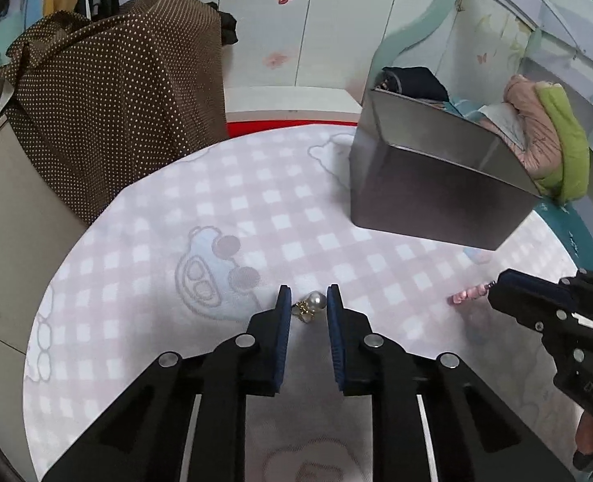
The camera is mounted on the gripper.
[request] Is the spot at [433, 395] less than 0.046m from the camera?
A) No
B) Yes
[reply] A)
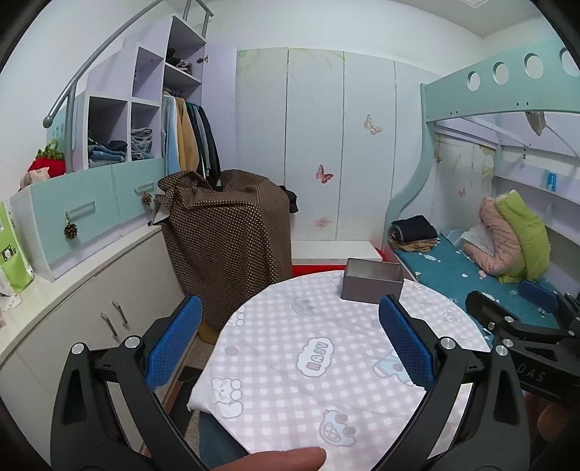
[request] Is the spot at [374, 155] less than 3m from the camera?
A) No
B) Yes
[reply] B)
